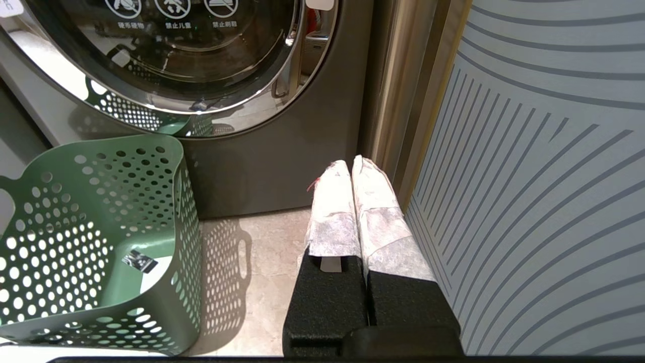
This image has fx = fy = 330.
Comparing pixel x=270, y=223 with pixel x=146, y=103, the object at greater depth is pixel x=270, y=223.
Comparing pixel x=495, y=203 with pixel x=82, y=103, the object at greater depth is pixel x=82, y=103.
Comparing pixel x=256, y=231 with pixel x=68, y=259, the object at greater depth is pixel x=256, y=231.
